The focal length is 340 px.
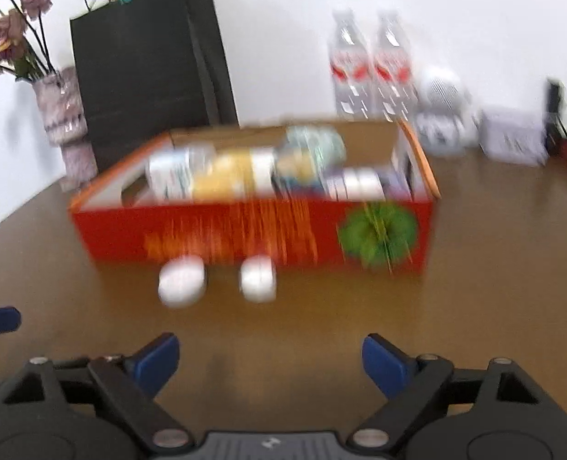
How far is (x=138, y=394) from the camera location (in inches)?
2.59

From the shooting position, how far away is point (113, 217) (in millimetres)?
275

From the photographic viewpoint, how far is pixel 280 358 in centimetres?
20.0

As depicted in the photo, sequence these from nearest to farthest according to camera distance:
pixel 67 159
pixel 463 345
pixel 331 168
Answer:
pixel 463 345, pixel 331 168, pixel 67 159

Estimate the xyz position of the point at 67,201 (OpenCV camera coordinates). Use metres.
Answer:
(-0.388, -0.058, 0.525)

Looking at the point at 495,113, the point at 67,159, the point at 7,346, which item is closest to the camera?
the point at 7,346

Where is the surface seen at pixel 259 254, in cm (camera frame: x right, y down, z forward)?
(-1.9, 2.0, 26.7)

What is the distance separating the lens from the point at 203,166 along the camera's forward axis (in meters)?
0.377

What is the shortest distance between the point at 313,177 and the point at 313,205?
80 millimetres

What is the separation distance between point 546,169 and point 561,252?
24.5 cm

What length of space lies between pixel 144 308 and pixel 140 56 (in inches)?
16.11

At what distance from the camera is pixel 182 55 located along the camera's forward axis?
441 mm

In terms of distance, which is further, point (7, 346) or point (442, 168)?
point (442, 168)

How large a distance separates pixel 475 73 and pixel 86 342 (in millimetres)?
640

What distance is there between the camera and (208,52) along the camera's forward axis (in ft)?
1.597

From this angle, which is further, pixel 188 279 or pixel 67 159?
pixel 67 159

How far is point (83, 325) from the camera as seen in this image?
0.243 metres

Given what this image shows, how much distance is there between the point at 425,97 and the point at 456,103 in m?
0.049

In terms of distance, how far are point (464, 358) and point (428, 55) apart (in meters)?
0.486

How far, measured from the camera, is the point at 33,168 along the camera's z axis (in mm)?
750

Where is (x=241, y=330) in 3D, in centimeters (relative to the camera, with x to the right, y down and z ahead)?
(-2.9, 6.9, 22.5)

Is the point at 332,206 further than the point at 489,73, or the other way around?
the point at 489,73

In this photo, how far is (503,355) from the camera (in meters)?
0.172
